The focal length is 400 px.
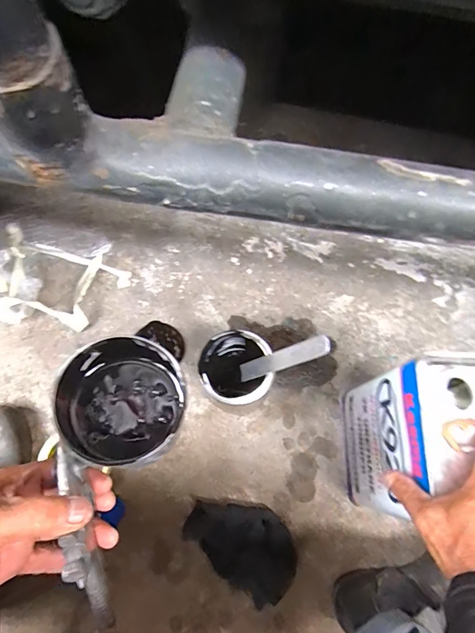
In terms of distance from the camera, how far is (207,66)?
270 mm

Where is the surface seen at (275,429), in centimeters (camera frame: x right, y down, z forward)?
(5.7, 17.1, 60.8)

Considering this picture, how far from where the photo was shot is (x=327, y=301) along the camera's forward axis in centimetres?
68.8

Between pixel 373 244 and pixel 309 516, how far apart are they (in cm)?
46.5

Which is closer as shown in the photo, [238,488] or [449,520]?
[449,520]

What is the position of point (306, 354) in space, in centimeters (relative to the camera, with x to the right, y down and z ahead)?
(8.2, 4.4, 47.3)

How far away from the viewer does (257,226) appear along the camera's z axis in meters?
0.727

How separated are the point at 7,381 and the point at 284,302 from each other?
1.490 ft

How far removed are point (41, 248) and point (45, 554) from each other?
465mm

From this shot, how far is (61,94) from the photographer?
197 millimetres

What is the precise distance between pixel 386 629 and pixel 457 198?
407 mm

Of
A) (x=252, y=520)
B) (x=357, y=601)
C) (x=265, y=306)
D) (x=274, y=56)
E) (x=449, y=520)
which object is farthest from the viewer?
(x=274, y=56)

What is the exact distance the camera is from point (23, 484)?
0.292 meters

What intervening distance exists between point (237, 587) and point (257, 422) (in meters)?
0.213

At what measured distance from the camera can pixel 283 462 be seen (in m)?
0.594

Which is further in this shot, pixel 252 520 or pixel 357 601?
pixel 252 520

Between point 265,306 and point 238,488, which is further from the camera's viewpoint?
point 265,306

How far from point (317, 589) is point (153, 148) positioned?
575 mm

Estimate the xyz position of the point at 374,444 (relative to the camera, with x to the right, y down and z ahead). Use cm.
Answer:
(16.9, 15.8, 49.7)

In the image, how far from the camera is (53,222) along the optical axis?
2.305 feet

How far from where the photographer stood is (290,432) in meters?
0.609

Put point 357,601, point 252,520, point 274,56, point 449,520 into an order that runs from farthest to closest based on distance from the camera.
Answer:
point 274,56 > point 252,520 > point 357,601 > point 449,520

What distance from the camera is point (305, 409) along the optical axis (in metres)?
0.624
